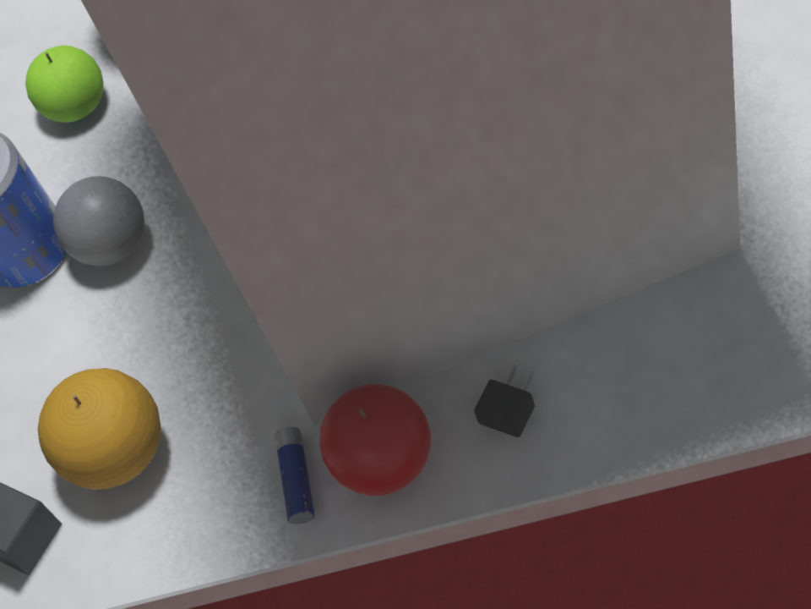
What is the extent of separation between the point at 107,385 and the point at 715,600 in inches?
39.88

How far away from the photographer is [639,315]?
1.121 metres

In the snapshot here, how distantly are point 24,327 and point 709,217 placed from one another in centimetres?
51.0

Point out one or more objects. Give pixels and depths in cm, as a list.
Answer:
- ball (99, 221): 118.0 cm
- plug (505, 406): 108.2 cm

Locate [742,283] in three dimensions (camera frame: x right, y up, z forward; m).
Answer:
(0.231, 0.014, 1.118)

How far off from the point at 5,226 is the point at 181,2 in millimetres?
444

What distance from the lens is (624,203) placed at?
1039 millimetres

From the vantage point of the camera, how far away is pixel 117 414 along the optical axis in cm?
108.1

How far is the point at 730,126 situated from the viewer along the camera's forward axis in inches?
39.78

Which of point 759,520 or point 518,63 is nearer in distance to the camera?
point 518,63

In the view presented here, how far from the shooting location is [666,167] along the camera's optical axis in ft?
3.356

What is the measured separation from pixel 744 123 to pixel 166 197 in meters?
0.439

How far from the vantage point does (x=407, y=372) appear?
1115 millimetres

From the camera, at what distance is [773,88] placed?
1.195m

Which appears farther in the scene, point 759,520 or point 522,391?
point 759,520

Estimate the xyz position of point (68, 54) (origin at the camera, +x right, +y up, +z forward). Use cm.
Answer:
(-26.4, 19.6, 127.6)

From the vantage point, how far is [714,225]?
1097mm

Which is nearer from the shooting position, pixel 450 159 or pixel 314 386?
pixel 450 159
